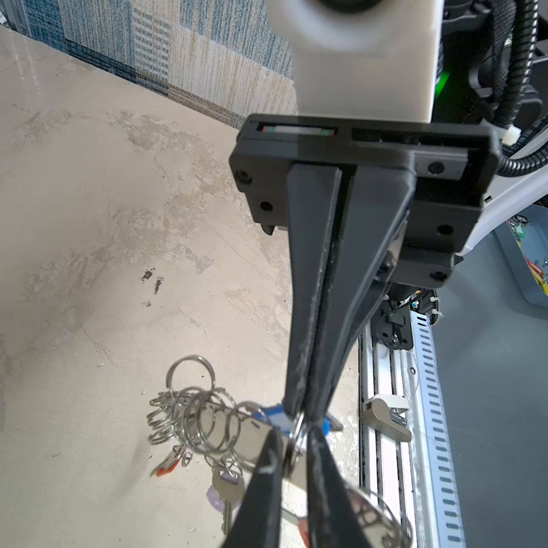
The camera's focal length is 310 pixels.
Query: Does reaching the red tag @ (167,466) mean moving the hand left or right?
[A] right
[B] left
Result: [B]
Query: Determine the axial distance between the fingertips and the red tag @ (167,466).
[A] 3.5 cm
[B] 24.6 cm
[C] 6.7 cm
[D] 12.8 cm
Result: [D]
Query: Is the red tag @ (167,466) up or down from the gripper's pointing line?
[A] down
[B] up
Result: [A]
